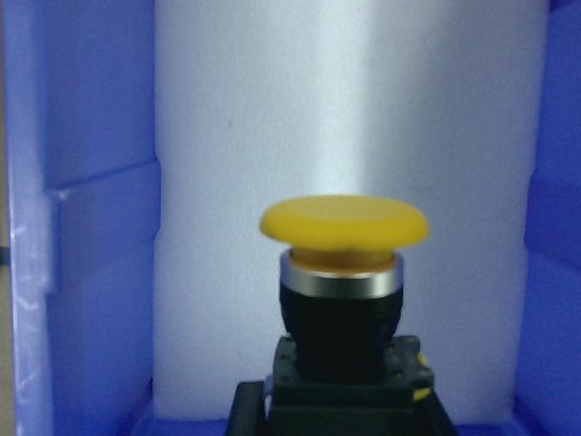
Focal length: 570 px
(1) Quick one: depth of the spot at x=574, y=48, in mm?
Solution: 230 mm.
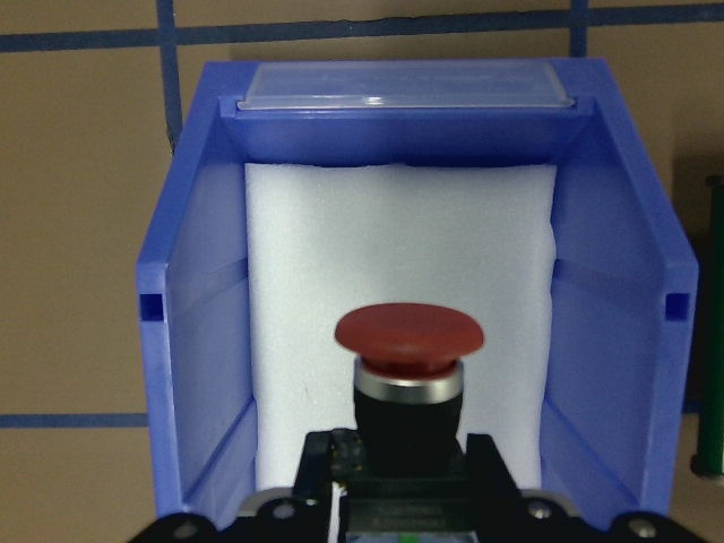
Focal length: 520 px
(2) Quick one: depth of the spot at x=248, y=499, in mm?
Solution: 123 mm.
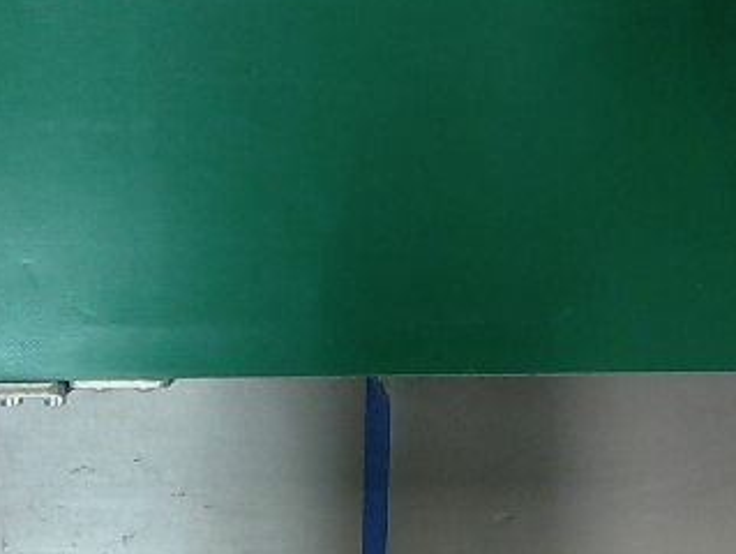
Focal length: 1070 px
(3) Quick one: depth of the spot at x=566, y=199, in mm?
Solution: 358 mm.
